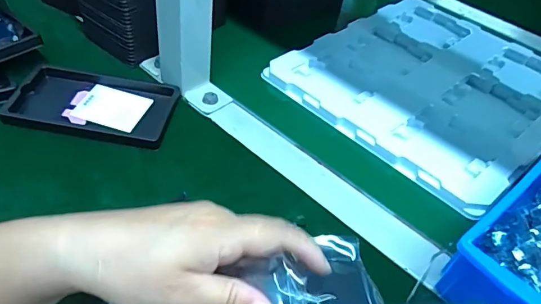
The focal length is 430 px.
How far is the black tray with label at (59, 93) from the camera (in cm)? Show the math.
Endpoints: (14, 92), (170, 119)
Actual span ≈ 16.3 cm
Span in the image = sqrt((170 - 14)^2 + (119 - 92)^2) = 158 px
Depth = focal length * actual span / span in the image = 430 * 16.3 / 158 = 44.4 cm
